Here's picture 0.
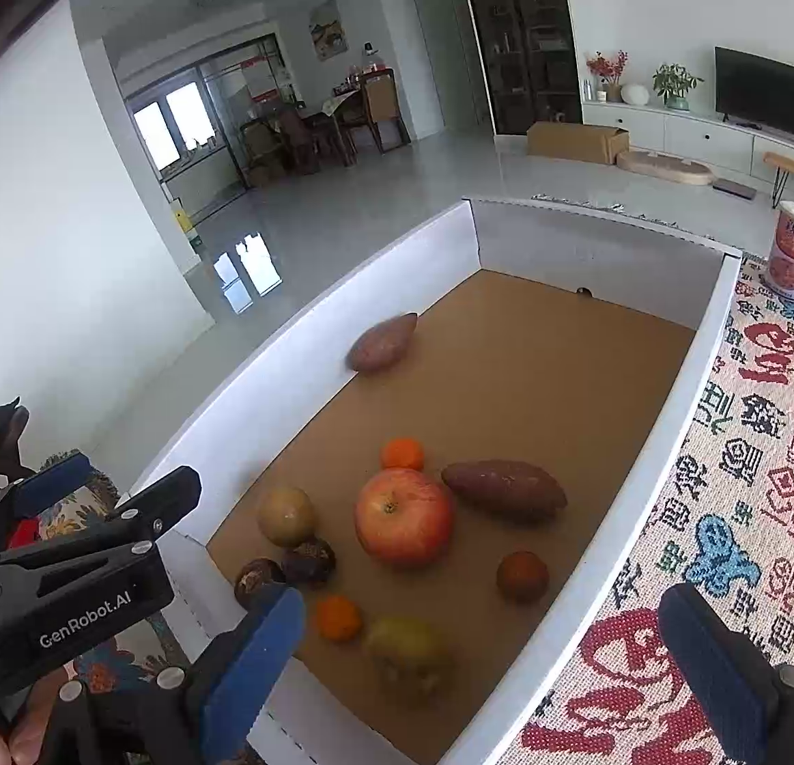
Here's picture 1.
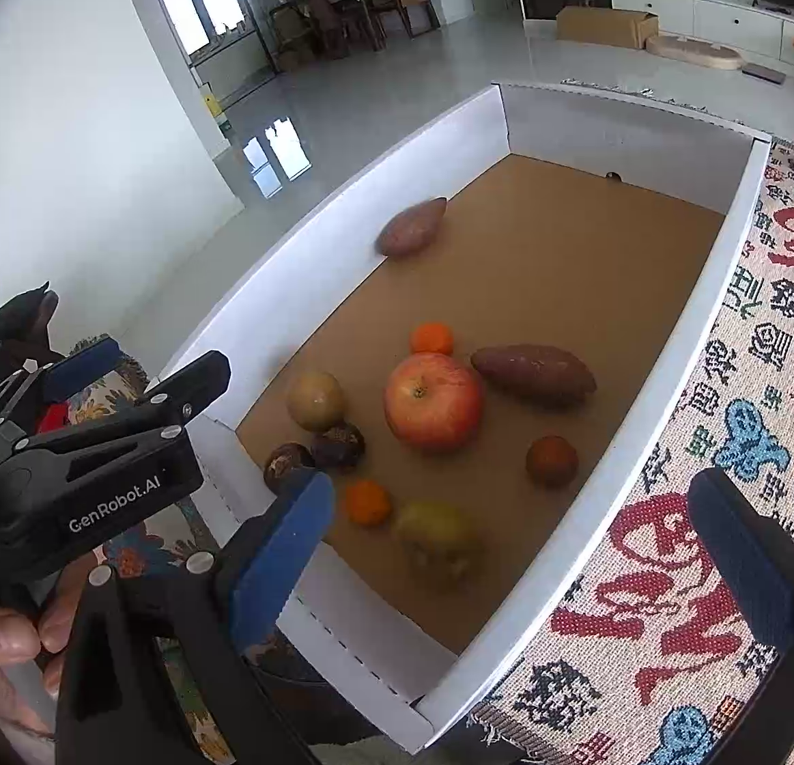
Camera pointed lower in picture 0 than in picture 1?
No.
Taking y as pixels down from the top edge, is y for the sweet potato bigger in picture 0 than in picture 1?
Yes.
